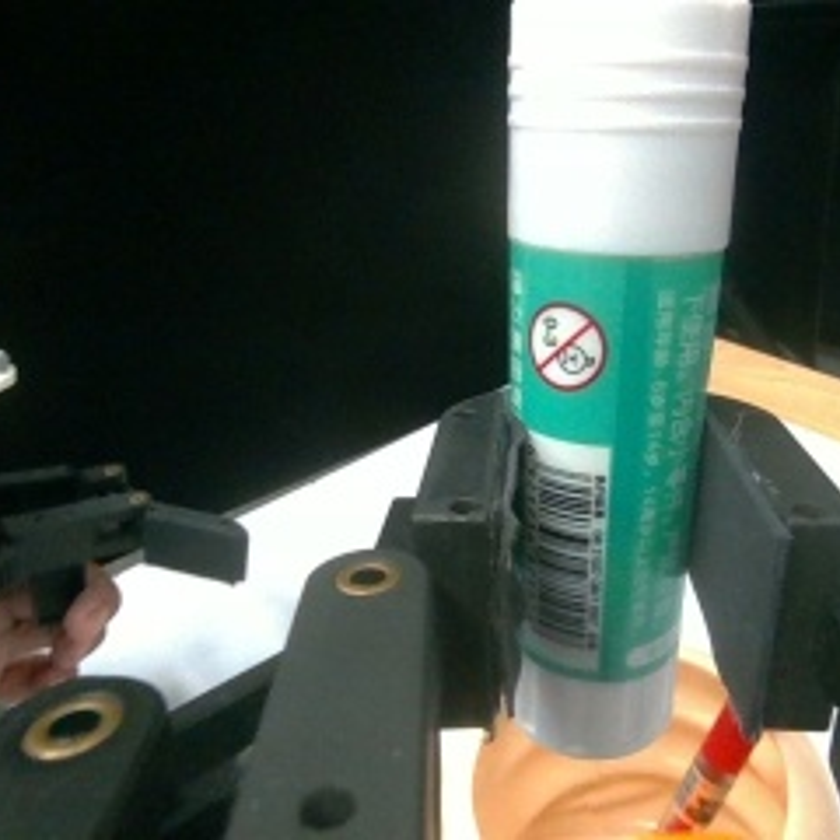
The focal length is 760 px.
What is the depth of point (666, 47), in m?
0.072
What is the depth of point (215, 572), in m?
0.295
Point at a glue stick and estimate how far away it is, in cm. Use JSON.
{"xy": [624, 64], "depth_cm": 7.3}
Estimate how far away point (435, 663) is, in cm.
6.3
